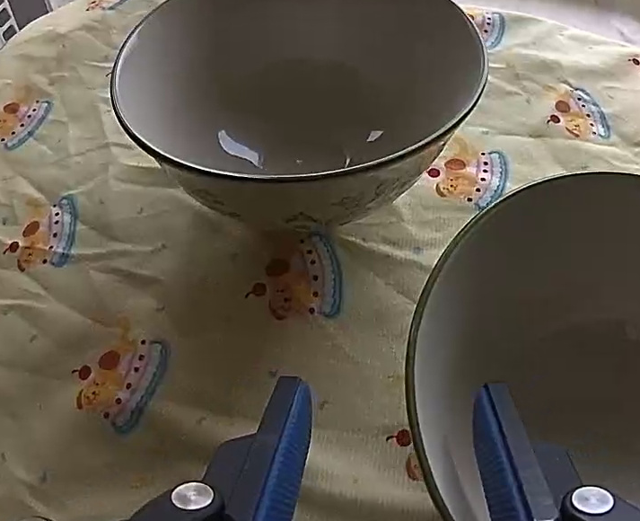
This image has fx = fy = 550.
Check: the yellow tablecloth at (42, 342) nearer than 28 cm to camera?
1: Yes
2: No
1
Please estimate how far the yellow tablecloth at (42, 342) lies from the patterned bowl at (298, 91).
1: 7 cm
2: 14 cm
2
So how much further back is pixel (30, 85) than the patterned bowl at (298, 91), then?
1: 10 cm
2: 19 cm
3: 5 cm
3
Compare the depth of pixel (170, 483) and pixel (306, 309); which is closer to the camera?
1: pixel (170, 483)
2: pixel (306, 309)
1
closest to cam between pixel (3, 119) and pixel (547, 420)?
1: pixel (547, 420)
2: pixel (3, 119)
1
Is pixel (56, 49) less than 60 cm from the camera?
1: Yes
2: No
1
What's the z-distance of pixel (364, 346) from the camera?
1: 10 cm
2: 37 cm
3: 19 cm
3
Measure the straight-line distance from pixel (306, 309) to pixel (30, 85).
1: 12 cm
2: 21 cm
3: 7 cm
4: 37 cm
2
